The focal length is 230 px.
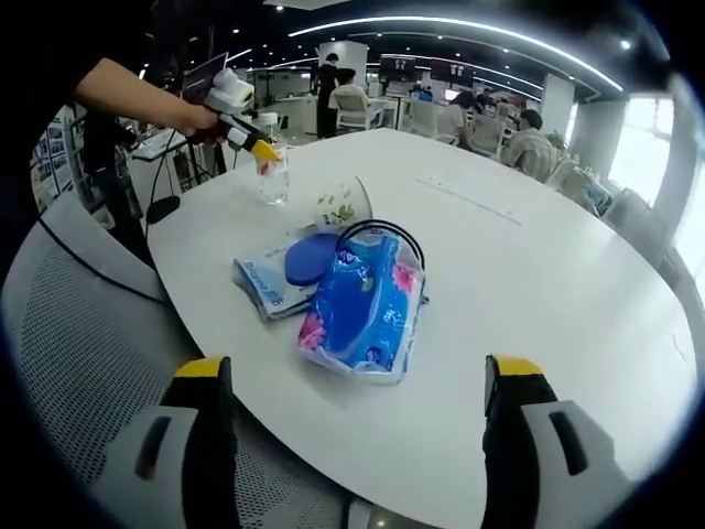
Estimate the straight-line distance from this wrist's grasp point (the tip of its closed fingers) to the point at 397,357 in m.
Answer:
0.082

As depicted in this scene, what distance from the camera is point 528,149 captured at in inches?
59.77

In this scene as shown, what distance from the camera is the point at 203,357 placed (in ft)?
0.659

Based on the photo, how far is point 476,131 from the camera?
225.1cm

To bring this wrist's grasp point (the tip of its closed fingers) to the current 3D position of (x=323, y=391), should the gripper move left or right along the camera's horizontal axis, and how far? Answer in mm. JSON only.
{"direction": "left", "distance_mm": 42}

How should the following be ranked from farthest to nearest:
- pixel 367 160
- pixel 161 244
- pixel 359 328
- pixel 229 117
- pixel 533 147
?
pixel 533 147 → pixel 367 160 → pixel 161 244 → pixel 229 117 → pixel 359 328

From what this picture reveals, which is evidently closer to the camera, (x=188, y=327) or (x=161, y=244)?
(x=188, y=327)

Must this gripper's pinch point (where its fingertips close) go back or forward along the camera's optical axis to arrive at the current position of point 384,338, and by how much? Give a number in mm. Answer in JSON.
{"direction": "forward", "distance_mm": 65}

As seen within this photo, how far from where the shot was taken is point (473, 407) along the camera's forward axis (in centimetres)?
17.6

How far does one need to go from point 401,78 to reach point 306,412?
12.652 feet

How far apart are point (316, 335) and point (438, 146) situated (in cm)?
100.1

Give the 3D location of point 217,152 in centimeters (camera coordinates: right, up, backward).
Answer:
(-56.2, 43.4, -74.5)

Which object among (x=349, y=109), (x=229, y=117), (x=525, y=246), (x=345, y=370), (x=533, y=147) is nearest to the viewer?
(x=345, y=370)

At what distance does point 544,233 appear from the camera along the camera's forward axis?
43.4 centimetres

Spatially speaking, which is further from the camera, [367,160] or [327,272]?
[367,160]

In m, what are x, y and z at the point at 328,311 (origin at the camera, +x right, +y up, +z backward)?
(-0.027, -0.049, -0.217)

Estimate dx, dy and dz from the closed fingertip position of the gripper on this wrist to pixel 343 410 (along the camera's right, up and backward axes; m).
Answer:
(-0.023, -0.079, -0.049)

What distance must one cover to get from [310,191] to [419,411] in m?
0.447

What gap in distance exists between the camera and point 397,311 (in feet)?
0.683

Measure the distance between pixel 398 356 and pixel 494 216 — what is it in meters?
0.423

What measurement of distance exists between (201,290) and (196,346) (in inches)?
3.40

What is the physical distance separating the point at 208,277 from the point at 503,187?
31.51 inches

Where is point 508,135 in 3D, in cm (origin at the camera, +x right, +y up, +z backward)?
(182.0, 150.1, -205.6)

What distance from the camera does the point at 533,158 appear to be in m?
1.523

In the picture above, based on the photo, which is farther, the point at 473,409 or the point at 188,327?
the point at 188,327

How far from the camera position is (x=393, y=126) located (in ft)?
10.368

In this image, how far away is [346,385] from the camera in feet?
0.644
